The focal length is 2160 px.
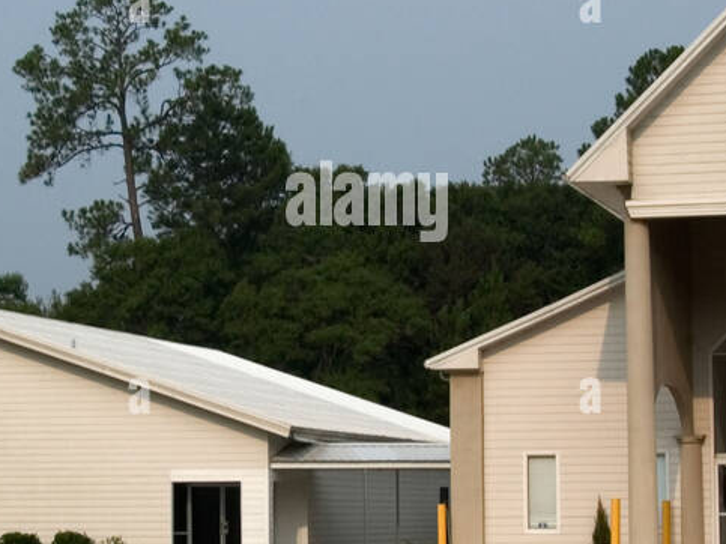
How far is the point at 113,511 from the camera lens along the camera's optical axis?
4535 cm

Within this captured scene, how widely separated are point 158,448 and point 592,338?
9893mm

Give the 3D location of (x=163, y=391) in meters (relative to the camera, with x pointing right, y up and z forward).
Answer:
(-4.17, -2.49, 45.01)

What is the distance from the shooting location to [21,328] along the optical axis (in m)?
48.5

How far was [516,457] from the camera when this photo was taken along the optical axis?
41496 millimetres

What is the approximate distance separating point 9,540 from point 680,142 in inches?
671

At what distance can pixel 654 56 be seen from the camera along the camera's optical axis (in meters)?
76.8

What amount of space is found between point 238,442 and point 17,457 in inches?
194

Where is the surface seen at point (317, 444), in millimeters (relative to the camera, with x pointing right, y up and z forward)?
(-981, -3744, 46909)

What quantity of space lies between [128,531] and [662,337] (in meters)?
13.1

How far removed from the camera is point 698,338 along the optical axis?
4071 cm

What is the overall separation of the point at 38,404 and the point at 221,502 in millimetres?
4574

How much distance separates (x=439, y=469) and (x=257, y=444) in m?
4.90

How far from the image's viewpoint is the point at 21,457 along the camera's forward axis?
46014mm

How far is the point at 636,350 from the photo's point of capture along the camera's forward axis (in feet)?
120

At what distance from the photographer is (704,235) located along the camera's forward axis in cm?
4086

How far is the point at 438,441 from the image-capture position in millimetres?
63092

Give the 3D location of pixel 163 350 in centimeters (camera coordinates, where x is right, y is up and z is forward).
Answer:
(-543, -215, 5864)
